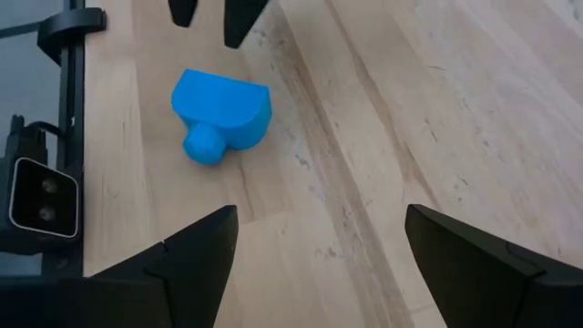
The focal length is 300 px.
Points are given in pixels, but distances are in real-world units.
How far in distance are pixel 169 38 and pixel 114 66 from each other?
55mm

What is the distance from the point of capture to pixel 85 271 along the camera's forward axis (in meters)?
0.187

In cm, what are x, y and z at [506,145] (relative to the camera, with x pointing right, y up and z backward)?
(15.6, 1.5, -21.3)

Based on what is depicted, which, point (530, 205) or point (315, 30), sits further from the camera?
point (315, 30)

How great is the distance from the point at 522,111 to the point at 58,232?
32.9cm

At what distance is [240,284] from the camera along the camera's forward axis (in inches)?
7.07

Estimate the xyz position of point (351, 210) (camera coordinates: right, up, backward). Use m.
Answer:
(0.039, -0.030, -0.197)

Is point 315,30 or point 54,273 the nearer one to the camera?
point 54,273

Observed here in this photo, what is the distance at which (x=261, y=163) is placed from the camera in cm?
21.5

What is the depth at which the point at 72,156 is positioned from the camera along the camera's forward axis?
0.221 meters

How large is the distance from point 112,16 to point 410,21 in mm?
289

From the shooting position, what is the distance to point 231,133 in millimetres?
196

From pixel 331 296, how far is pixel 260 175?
91 mm

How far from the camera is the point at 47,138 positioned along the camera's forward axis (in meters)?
0.226

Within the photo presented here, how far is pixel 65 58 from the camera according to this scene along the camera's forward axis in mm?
267

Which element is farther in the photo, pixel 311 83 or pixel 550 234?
pixel 311 83

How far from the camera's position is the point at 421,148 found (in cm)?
21.5

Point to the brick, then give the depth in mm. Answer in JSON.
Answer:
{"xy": [221, 108], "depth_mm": 194}
